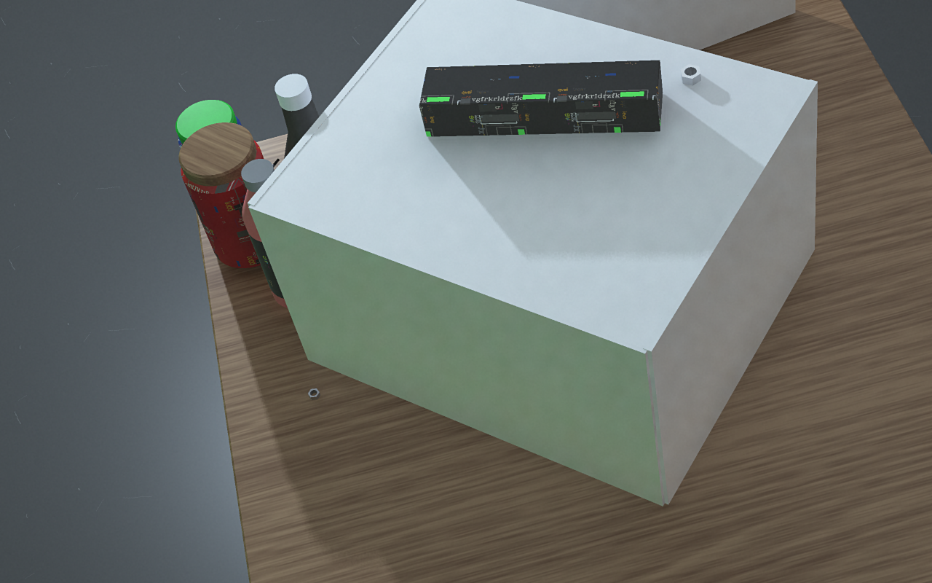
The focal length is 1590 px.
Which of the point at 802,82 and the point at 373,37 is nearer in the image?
the point at 802,82

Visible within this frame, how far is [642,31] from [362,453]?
542 mm

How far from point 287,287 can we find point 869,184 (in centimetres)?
57.5

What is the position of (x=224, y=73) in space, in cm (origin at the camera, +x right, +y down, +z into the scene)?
(-43.0, -38.8, 282.7)

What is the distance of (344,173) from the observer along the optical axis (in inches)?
53.50

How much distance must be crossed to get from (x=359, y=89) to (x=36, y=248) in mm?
1356

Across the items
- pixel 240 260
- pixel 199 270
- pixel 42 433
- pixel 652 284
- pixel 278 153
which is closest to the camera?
pixel 652 284

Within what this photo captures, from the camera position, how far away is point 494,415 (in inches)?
55.02

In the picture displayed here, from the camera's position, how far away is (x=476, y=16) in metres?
1.46

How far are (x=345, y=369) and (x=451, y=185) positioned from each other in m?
0.25

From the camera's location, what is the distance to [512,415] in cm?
138.0

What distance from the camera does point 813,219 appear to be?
146.9cm

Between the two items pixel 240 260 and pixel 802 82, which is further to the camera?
pixel 240 260

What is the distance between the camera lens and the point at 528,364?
129.7 centimetres

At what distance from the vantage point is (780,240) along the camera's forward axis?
1.40m

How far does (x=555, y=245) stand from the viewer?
127.0cm

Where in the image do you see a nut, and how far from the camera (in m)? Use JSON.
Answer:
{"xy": [692, 78], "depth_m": 1.353}

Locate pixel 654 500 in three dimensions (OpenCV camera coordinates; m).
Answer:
(0.161, 0.178, 1.357)
